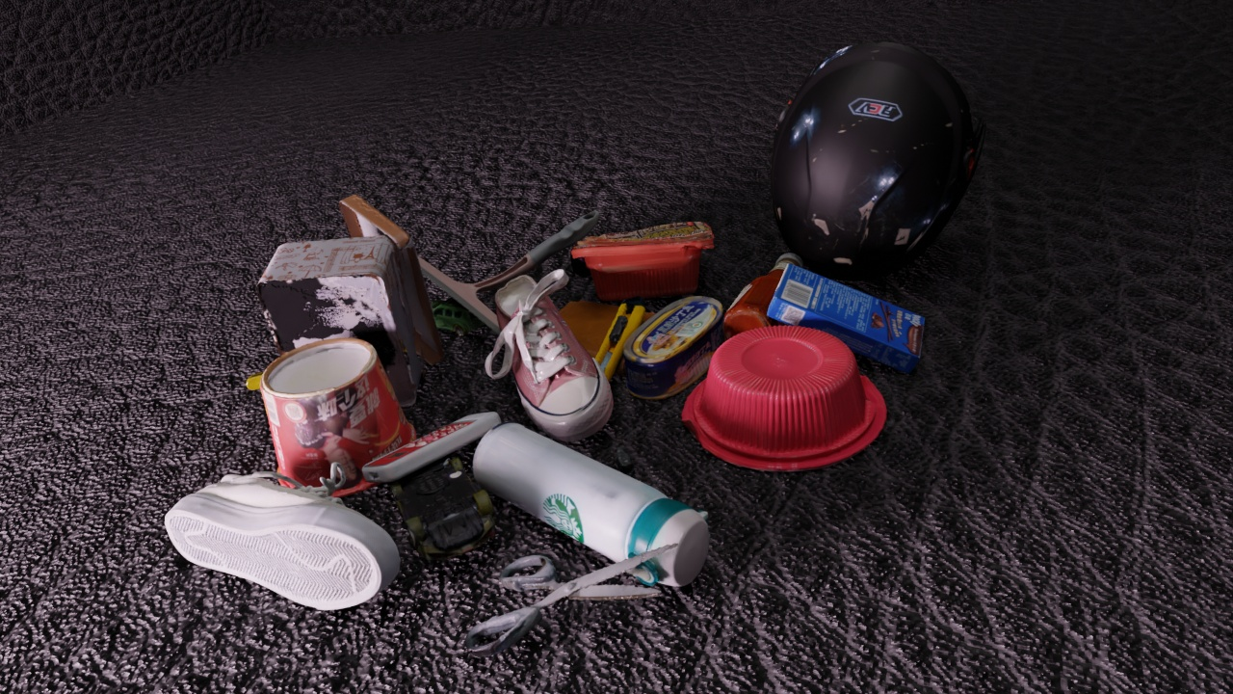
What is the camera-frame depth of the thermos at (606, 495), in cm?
72.2
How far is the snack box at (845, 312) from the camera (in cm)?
92.7
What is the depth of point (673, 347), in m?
0.921
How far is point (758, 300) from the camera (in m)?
0.980
